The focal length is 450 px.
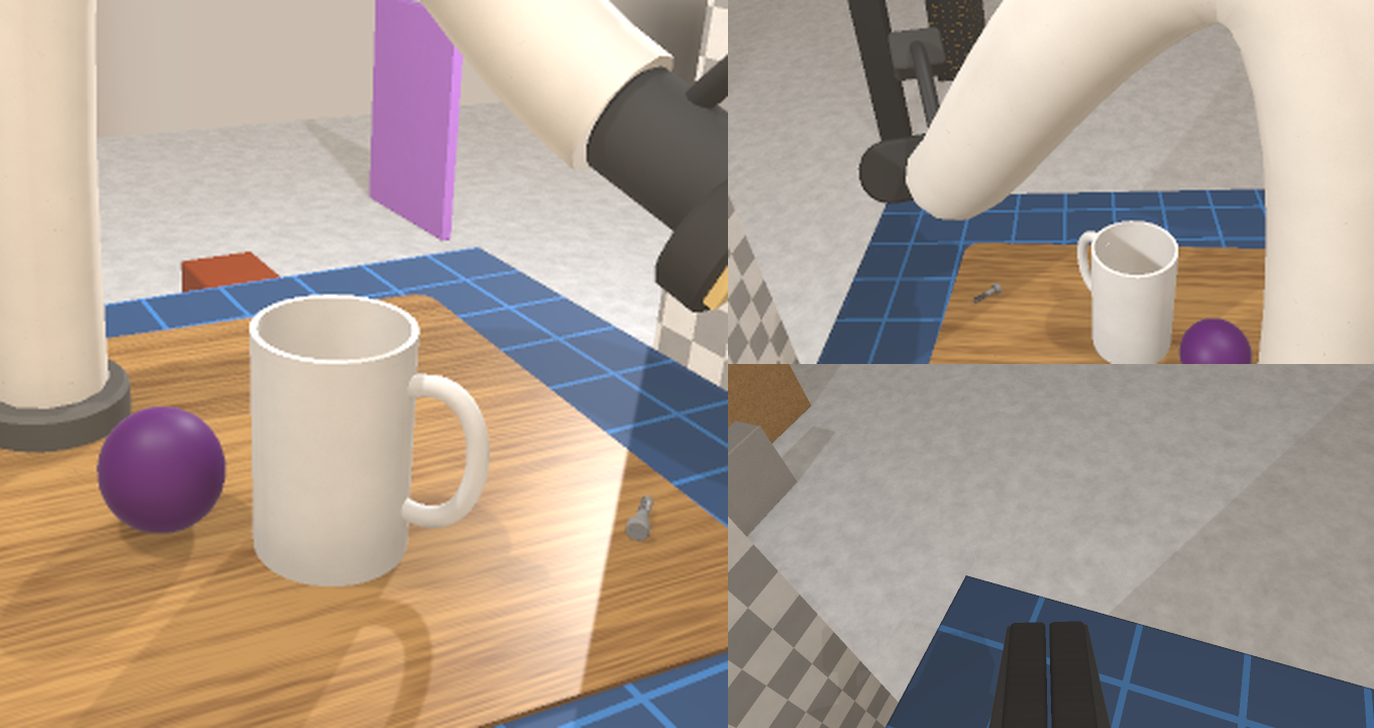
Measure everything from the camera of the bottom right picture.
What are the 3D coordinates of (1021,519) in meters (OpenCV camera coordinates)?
(-0.102, -0.092, 1.555)

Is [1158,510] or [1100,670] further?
[1158,510]

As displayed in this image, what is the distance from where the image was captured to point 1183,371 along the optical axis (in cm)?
205.0

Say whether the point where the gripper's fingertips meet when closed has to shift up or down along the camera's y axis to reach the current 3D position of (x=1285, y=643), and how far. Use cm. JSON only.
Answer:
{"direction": "down", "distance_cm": 23.8}

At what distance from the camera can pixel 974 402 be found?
1958 mm

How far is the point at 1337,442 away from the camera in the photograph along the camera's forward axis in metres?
1.737

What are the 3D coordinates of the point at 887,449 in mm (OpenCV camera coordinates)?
(-644, -381, 1793)

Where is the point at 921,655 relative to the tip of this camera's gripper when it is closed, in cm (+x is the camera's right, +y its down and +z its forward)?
(-36.1, 27.2, 113.8)

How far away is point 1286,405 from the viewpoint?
1879 millimetres

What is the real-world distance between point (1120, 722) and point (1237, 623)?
118.4cm

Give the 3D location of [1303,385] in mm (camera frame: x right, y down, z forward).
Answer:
(1088, -696, 1963)

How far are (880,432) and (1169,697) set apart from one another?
1.865m

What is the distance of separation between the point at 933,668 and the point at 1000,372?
204.0 centimetres

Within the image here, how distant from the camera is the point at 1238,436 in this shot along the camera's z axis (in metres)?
1.772

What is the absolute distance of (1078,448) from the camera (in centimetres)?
176.2

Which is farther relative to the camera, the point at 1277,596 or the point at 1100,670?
the point at 1277,596

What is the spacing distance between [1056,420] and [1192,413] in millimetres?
562

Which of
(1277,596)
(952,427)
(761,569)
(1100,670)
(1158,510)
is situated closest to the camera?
(1100,670)

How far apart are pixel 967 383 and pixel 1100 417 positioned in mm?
641

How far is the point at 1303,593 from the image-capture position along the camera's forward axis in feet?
4.426

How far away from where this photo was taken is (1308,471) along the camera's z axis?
165.2 centimetres

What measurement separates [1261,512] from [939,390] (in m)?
1.422

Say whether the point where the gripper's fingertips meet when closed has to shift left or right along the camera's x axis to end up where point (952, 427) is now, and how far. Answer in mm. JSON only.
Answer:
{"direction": "left", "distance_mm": 403}

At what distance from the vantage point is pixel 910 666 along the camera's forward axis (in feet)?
4.097

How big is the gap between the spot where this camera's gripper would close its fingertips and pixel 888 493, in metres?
1.641

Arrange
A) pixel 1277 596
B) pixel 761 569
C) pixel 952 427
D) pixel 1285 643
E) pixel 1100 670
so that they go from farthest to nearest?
pixel 952 427
pixel 1277 596
pixel 1285 643
pixel 761 569
pixel 1100 670

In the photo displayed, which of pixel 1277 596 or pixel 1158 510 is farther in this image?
pixel 1158 510
